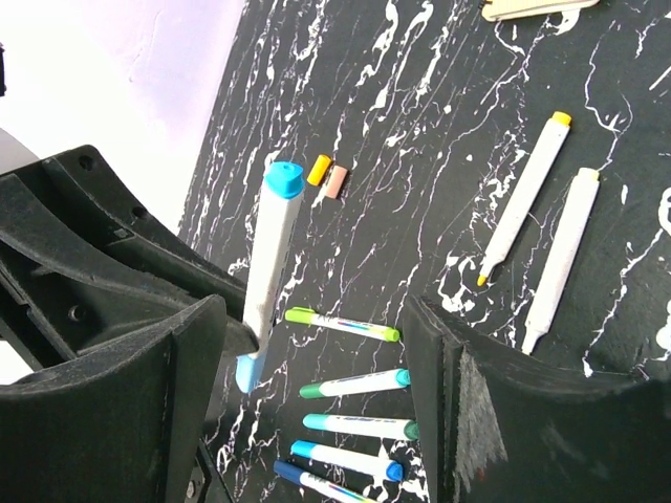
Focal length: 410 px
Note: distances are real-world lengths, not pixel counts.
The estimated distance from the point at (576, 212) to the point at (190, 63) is 656 mm.
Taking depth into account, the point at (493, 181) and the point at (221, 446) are 422 mm apart.
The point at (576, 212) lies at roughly 222 mm from the camera.
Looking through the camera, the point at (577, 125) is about 237 mm away.
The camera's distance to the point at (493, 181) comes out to 273 mm.
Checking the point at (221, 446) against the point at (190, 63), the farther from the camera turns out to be the point at (190, 63).
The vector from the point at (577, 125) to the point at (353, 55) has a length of 251 mm.
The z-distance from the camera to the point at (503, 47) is 283 mm.
